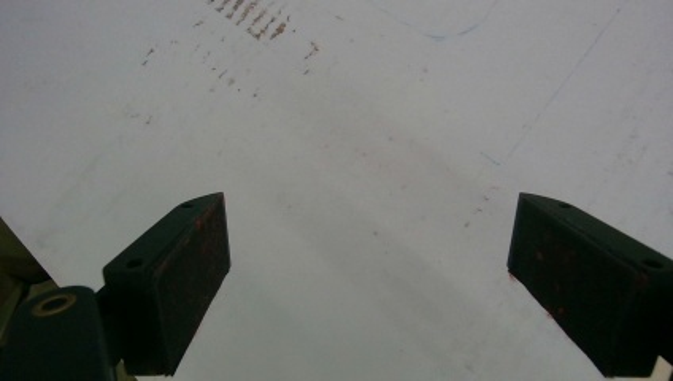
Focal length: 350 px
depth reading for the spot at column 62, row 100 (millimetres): 303
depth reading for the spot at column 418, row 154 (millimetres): 254
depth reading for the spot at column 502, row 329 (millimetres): 219
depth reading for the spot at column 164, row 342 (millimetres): 70
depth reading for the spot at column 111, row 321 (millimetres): 67
